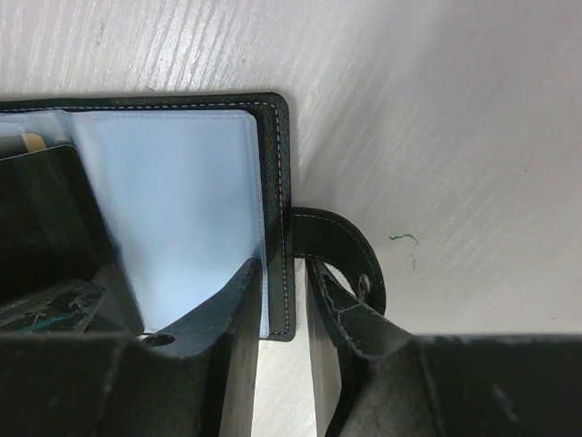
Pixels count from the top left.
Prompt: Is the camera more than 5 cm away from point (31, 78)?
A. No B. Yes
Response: B

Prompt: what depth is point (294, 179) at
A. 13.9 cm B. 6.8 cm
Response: A

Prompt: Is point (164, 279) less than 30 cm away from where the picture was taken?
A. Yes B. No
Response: A

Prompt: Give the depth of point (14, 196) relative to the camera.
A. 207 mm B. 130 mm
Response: B

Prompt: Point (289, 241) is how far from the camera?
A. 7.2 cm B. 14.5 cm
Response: B

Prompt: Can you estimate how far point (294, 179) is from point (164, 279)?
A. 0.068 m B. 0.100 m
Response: A

